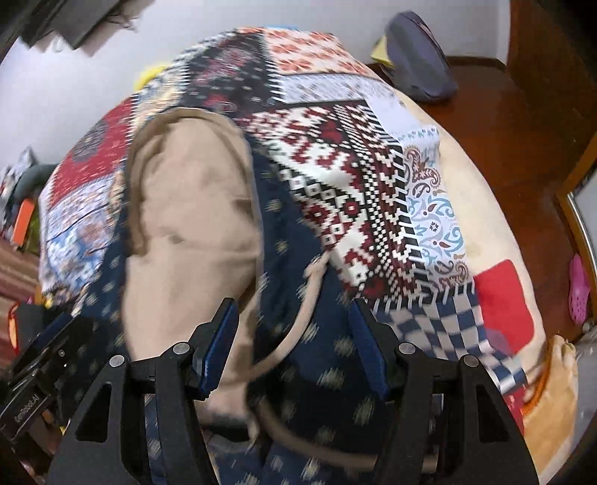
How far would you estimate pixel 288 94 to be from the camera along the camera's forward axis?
0.20m

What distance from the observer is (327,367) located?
99 millimetres

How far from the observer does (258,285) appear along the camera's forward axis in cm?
12.8

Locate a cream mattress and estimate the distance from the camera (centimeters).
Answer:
(485, 208), 16.8 centimeters

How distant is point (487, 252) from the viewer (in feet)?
0.50

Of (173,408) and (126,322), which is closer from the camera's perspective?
(173,408)

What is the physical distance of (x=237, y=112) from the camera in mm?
193

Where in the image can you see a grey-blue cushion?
[421, 56]

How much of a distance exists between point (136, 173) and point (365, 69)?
308mm

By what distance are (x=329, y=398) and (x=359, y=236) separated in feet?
0.41

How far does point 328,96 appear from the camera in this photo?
19.7cm

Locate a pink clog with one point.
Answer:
(579, 289)

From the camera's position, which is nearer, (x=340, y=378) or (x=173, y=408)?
(x=173, y=408)

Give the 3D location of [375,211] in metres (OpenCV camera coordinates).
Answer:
(0.067, -0.029, 0.174)

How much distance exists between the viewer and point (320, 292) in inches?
4.74

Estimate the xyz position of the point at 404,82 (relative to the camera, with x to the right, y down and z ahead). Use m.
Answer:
(0.491, -0.717, 0.720)

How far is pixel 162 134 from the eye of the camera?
7.57 inches

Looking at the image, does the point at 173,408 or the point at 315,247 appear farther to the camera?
the point at 315,247

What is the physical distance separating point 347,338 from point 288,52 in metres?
0.34

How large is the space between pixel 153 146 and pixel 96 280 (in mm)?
147
